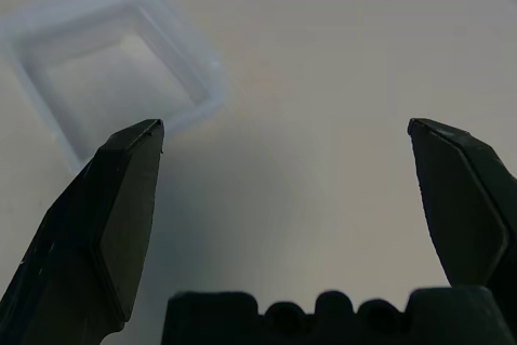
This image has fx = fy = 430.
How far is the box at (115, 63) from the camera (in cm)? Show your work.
Actual size ~ 12.2 cm
Opposite edges: (30, 96), (198, 32)
Size in pixels = sqrt((198 - 30)**2 + (96 - 32)**2) = 180 px
Distance from the camera = focal length * actual size / size in pixels = 430 * 12.2 / 180 = 29.1 cm
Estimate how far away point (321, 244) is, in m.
0.244
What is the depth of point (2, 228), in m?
0.220
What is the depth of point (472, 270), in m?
0.088
